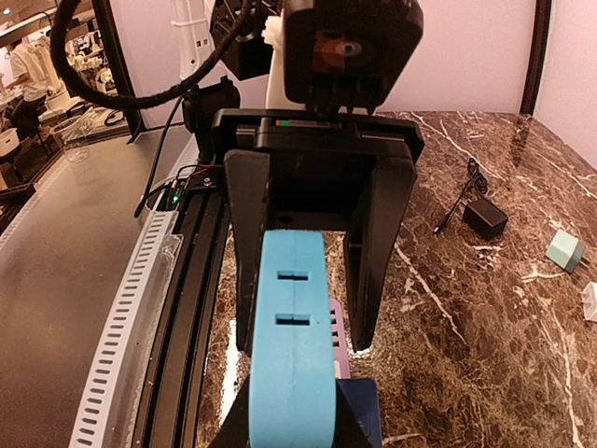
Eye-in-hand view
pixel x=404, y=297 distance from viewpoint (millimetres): 303
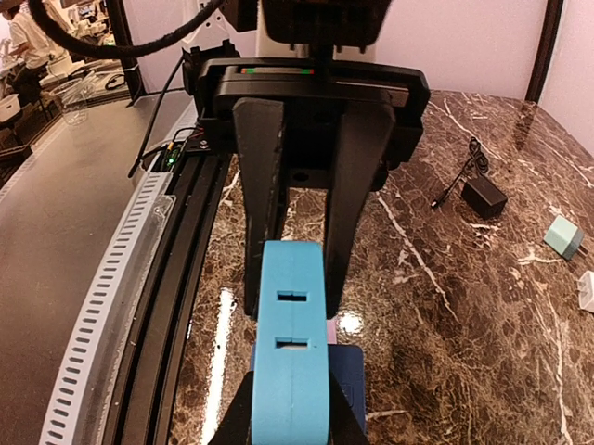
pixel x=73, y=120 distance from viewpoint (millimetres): 628
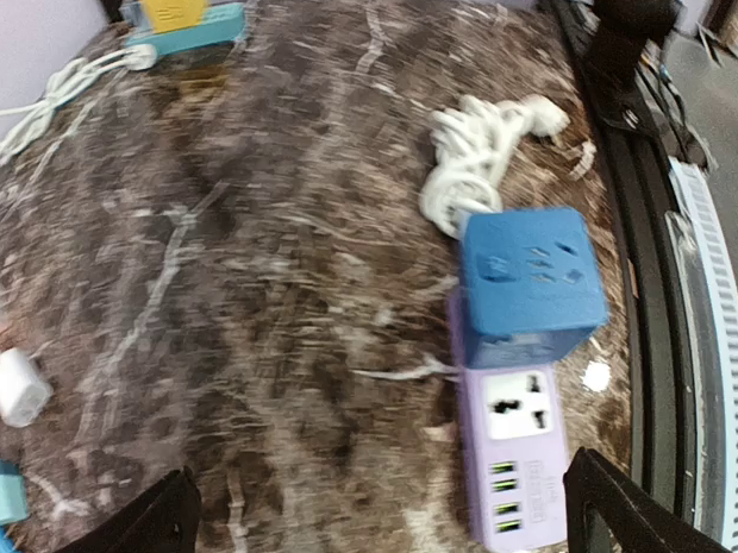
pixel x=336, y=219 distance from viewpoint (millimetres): 289
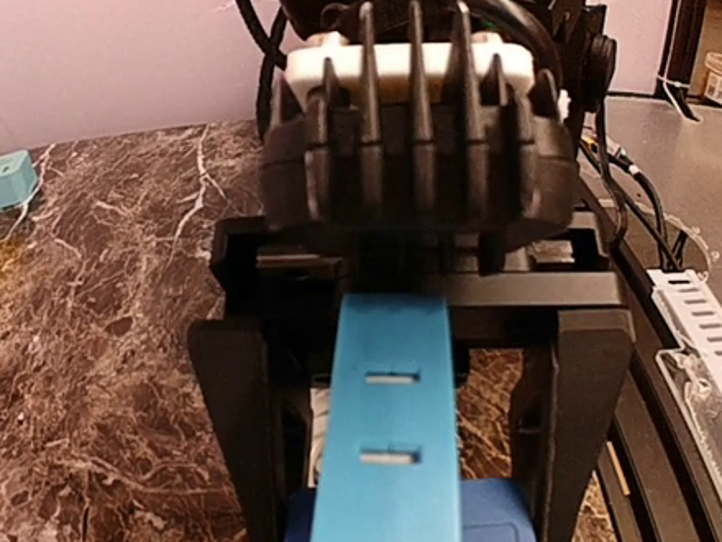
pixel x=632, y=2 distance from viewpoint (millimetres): 543
